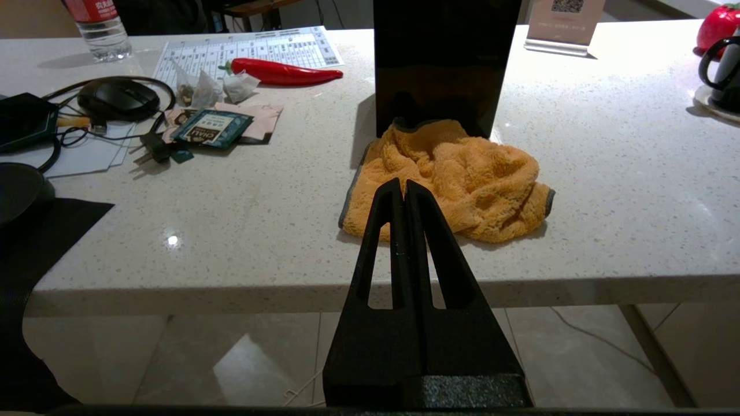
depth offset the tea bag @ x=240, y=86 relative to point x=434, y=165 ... 5.9 inches
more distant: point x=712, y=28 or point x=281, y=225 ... point x=712, y=28
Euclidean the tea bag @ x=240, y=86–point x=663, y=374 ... 51.9 inches
